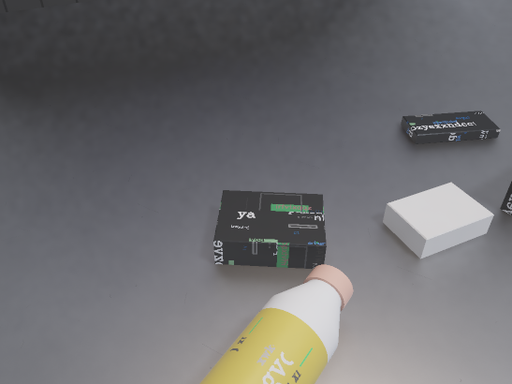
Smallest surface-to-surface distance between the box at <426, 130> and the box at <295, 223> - 16 centimetres
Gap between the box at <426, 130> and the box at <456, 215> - 9 centimetres
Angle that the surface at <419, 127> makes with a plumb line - 89 deg
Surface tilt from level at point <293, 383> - 53 deg
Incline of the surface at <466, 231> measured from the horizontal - 90 deg
